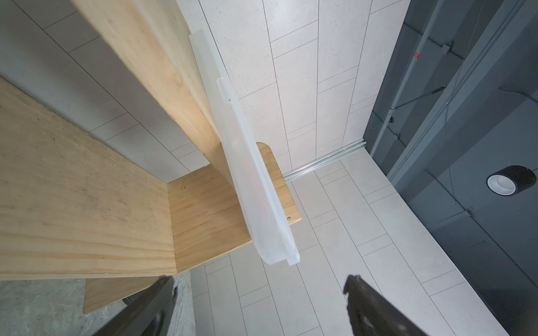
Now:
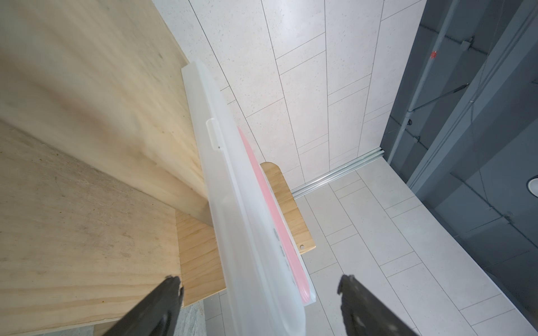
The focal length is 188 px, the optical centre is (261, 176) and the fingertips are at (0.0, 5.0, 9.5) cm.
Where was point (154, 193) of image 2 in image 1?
[183, 125]
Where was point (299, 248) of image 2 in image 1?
[287, 219]
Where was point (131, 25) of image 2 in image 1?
out of view
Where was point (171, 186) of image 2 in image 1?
[197, 119]
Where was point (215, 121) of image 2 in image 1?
[225, 80]
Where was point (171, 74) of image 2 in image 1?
[184, 36]
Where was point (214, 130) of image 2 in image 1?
[224, 86]
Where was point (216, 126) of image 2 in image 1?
[226, 83]
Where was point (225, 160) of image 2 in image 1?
[234, 111]
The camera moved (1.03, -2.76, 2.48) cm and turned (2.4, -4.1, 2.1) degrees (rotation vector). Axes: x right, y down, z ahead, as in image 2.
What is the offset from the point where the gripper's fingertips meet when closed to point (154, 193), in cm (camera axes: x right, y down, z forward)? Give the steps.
Match in image 1: (183, 125)
Lens distortion: small, but non-square pixels can throw off triangulation
Depth ≈ 8.1 cm
Right of the camera = (x - centre x) · depth / focal length = (154 - 261) · 8.1 / 188 = -4.6 cm
Down from the camera = (y - centre y) · depth / focal length = (193 - 176) · 8.1 / 188 = 0.7 cm
Offset = (right, down, depth) - fingertips = (-4.6, 0.7, 8.1) - (0.0, 5.0, 9.5) = (-4.6, -4.3, -1.4) cm
Between the fingers? no
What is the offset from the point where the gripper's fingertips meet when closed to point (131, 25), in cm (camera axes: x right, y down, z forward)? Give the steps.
Match in image 1: out of view, so can't triangulate
Depth ≈ 11.0 cm
Right of the camera ≈ -7.6 cm
Down from the camera ≈ -8.3 cm
Offset = (right, down, depth) - fingertips = (-7.6, -8.3, 11.0) - (0.0, 5.0, 9.5) = (-7.6, -13.3, 1.5) cm
Between the fingers? no
